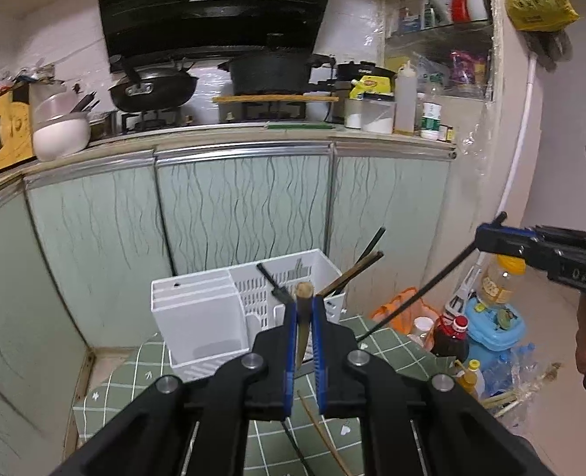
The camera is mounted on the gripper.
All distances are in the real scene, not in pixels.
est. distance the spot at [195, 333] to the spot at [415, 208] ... 75.7cm.
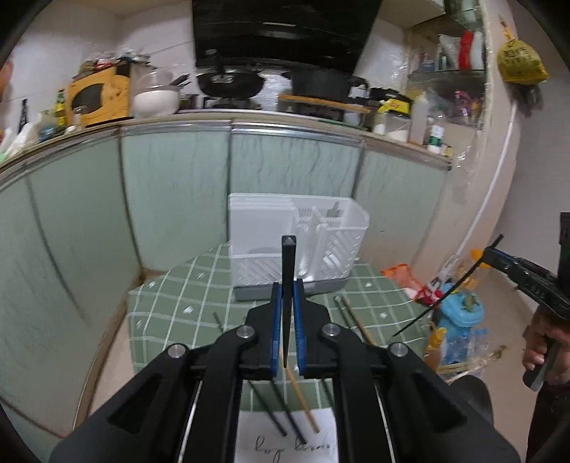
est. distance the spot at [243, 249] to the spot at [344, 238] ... 17.7cm.
